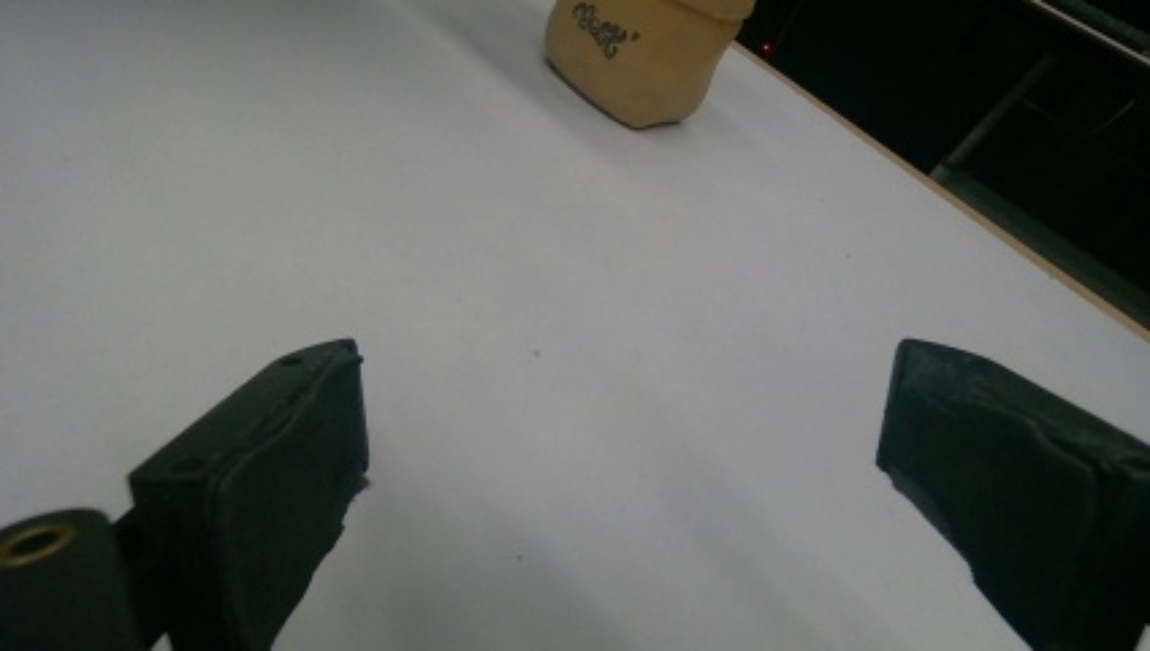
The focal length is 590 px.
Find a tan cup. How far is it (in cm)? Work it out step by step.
Location: (636, 50)
Edge pixels: (551, 63), (717, 63)
Size in the image = 717 - 551 = 166 px
Real size ≈ 7.9 cm
Distance = focal length × real size / size in the image = 590 × 7.9 / 166 = 28.1 cm
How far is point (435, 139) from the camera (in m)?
0.217
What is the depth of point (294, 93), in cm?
20.5
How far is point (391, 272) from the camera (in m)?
0.165
